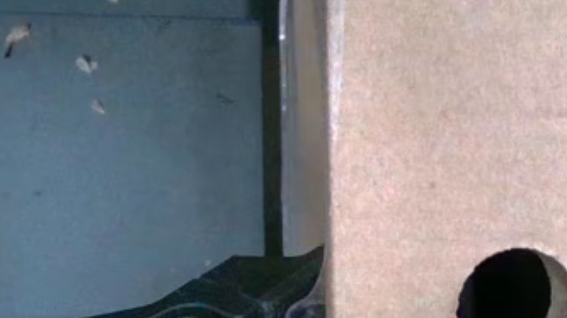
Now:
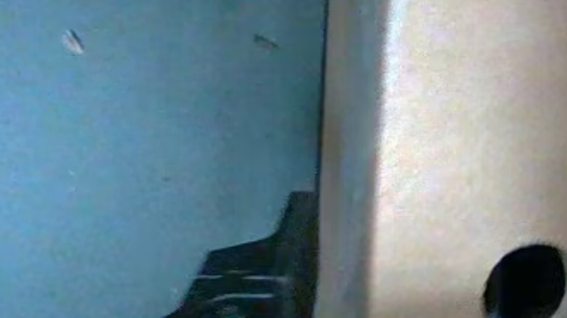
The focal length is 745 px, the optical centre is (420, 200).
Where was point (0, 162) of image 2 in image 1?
[53, 188]
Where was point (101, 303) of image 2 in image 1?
[122, 283]
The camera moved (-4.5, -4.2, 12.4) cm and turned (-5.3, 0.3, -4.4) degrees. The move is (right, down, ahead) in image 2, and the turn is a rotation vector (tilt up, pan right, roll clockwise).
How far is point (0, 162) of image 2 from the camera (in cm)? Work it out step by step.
In image 1: (53, 188)
Lens distortion: small
Corrected for the turn = (53, 188) rotated by (5.3, -0.3, 4.4) degrees = (50, 90)
Shift in y = 90 - 162 = -72 px
Pixels from centre = 90 - 200 = -110 px
Depth = (focal length · move down - pixels from centre · move ahead) / shift = (745 · (-4.2) - (-110) · 12.4) / (-72) = (-3129 - (-1364)) / (-72) = -1765 / (-72) = 24.5 cm
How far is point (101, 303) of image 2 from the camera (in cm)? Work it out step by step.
In image 1: (122, 283)
Lens distortion: small
Corrected for the turn = (122, 283) rotated by (5.3, -0.3, 4.4) degrees = (116, 191)
Shift in y = 191 - 303 = -112 px
Pixels from centre = 191 - 200 = -9 px
Depth = (focal length · move down - pixels from centre · move ahead) / shift = (745 · (-4.2) - (-9) · 12.4) / (-112) = (-3129 - (-111.6)) / (-112) = -3017.4 / (-112) = 26.9 cm
